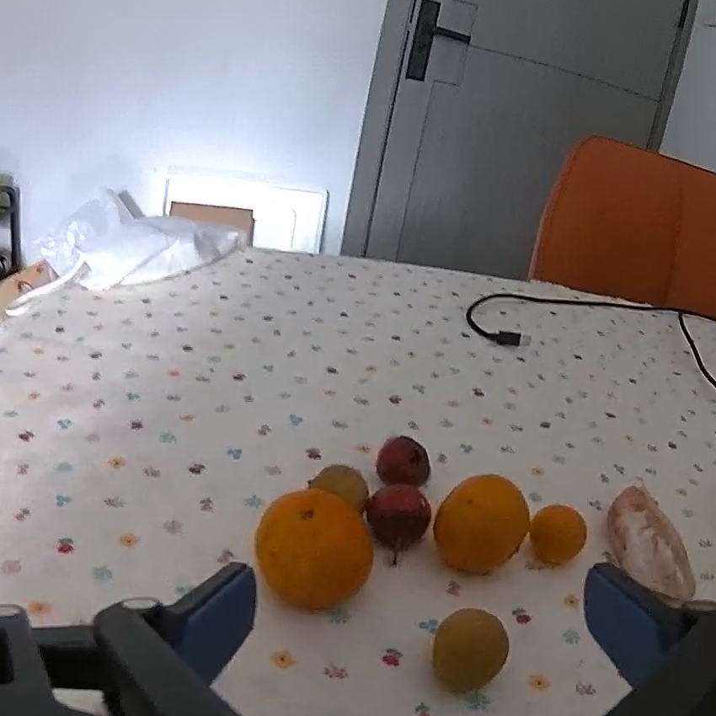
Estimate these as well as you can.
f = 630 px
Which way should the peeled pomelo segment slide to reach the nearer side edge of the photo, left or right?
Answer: right
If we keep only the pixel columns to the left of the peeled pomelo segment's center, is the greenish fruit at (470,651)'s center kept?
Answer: yes
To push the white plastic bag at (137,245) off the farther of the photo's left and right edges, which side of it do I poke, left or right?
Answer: left
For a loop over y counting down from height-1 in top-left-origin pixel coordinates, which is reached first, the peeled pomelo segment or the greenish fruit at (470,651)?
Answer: the greenish fruit
